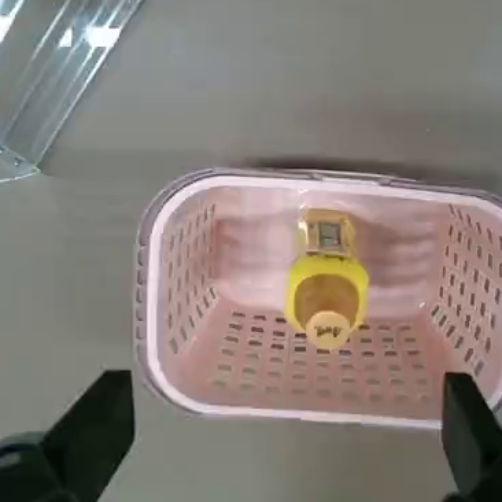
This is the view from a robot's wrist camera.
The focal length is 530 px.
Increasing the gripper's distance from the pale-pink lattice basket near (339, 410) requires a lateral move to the left.
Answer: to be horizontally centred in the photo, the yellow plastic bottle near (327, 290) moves left.
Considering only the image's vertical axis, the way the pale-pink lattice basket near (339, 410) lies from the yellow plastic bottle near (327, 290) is down.
